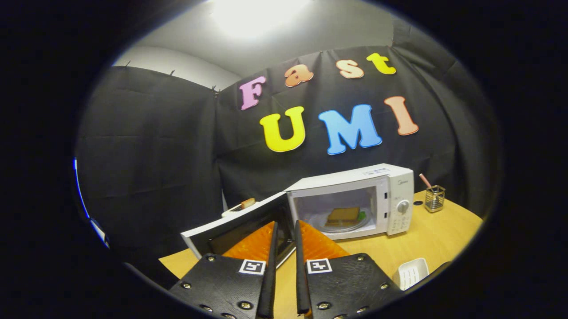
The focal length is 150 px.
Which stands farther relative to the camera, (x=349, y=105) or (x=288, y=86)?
(x=288, y=86)

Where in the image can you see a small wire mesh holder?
(434, 198)

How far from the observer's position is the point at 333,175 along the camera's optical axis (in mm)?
578

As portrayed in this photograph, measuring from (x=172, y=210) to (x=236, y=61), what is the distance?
2.540 metres

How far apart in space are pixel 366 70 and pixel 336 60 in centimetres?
24.2

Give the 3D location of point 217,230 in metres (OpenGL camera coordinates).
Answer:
(-0.112, -0.118, -0.190)

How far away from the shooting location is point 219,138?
1115mm

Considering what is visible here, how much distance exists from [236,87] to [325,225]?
137.5 centimetres

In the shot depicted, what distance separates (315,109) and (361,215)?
735 millimetres

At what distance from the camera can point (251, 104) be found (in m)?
1.026

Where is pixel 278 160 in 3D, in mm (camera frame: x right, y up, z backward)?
(-60, 35, -938)

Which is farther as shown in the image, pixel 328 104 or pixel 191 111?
pixel 191 111

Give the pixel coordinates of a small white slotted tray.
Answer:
(412, 272)

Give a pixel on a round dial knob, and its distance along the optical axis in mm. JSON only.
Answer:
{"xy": [403, 206], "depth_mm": 296}

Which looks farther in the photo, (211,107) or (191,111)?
(211,107)

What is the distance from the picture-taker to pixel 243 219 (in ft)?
0.826

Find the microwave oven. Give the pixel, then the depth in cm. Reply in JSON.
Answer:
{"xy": [355, 199], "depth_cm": 58.2}

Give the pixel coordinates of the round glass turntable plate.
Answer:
(353,227)

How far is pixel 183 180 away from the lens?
800 mm

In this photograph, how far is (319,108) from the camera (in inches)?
32.93

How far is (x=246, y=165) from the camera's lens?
1029mm

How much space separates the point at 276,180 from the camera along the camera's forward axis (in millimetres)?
945

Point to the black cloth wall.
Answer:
(146, 168)
